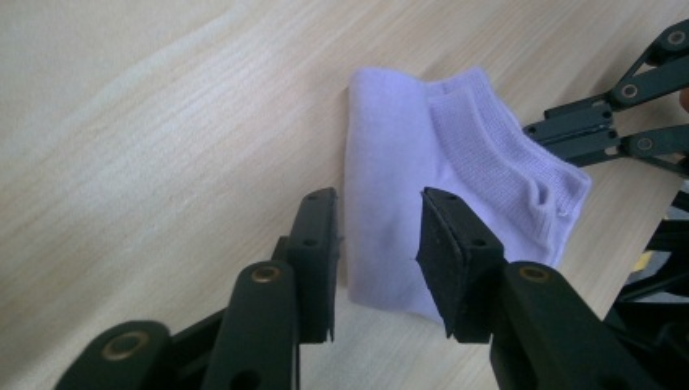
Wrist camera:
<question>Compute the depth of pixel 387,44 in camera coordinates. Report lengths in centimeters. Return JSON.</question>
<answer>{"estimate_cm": 15.2}</answer>
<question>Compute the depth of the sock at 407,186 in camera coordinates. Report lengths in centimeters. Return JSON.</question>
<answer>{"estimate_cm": 12.7}</answer>
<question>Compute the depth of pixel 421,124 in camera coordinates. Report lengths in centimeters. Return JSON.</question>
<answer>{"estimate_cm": 13.9}</answer>
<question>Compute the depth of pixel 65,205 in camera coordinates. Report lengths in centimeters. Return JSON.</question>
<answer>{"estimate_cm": 10.6}</answer>
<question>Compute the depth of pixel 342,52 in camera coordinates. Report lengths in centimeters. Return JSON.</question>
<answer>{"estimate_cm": 14.3}</answer>
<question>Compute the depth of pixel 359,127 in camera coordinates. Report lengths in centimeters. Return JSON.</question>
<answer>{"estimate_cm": 13.1}</answer>
